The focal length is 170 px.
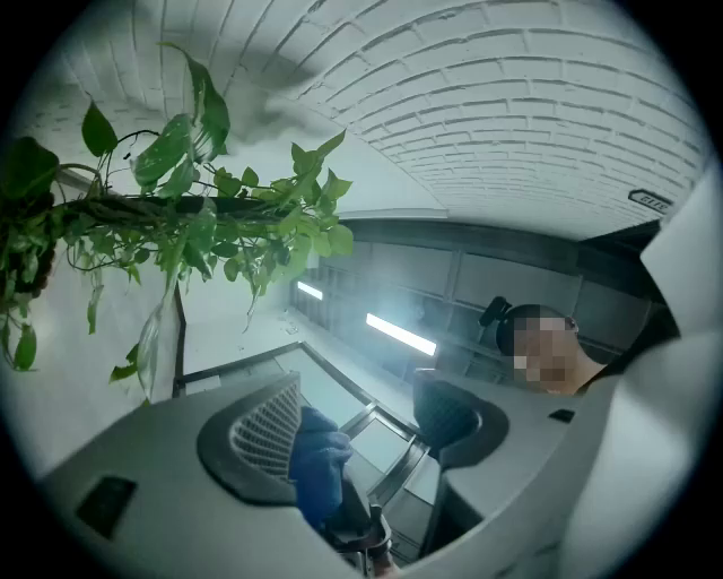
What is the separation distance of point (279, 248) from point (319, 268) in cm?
367.3

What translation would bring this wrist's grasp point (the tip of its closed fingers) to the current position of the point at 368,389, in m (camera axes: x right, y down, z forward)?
(0.159, 1.757, 2.683)

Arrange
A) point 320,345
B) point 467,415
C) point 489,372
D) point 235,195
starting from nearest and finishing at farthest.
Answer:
1. point 467,415
2. point 235,195
3. point 489,372
4. point 320,345

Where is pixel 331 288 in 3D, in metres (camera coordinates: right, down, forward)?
(-0.665, 0.003, 4.008)

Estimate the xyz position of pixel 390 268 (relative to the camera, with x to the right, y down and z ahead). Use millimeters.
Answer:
(459, -302, 2503)

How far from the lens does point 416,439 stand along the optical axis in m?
1.939

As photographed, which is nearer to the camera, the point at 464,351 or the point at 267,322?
the point at 464,351

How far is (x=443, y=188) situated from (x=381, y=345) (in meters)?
2.905

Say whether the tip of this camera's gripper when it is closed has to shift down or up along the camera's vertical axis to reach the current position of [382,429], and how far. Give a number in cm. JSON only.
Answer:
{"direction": "down", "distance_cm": 209.5}

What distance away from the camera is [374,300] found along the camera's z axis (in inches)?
126.55

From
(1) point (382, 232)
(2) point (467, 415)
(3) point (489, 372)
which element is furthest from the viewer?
(1) point (382, 232)

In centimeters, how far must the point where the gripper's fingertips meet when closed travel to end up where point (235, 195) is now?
75.3

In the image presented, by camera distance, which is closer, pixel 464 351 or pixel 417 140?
pixel 417 140

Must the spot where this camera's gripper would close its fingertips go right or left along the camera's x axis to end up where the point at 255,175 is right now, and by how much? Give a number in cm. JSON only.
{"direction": "left", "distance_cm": 45.2}

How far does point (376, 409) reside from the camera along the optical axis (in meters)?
2.415

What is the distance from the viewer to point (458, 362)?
90.61 inches

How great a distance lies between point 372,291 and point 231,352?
3337mm

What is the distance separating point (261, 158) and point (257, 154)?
5.2 centimetres

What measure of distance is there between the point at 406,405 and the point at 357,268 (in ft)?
8.258

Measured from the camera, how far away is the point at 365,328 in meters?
3.479

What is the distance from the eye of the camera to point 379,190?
1208mm

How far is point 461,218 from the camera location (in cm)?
172.0

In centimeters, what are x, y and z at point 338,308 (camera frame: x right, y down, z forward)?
(-50.2, 46.0, 399.3)

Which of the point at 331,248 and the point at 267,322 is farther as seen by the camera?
the point at 267,322

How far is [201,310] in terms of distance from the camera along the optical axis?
3.512m

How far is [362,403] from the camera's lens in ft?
8.671

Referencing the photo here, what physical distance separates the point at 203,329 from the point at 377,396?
4.540 meters
